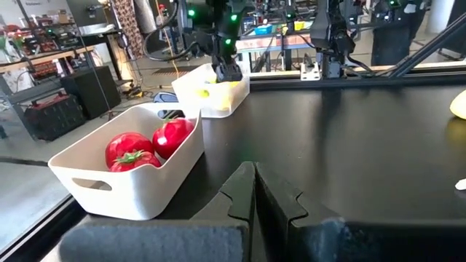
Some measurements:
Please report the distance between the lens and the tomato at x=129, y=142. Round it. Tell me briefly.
0.34 m.

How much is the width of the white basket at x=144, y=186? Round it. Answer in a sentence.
I'd say 0.20 m.

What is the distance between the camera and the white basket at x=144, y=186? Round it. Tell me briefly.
0.26 m, roughly.

